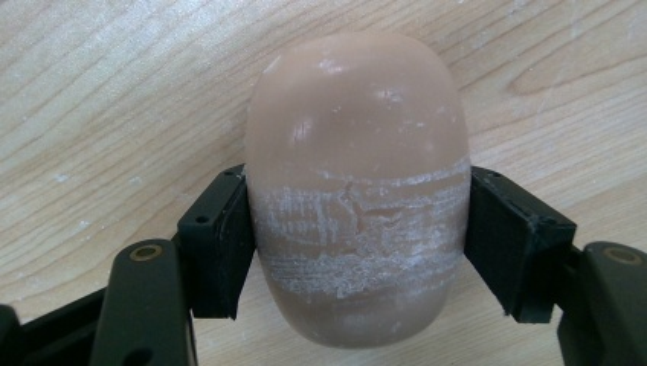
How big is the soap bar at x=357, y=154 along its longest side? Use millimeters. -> Around 73mm long.
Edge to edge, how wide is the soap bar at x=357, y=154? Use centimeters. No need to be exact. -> About 5cm.
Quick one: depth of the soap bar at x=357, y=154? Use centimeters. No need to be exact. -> About 6cm from the camera.
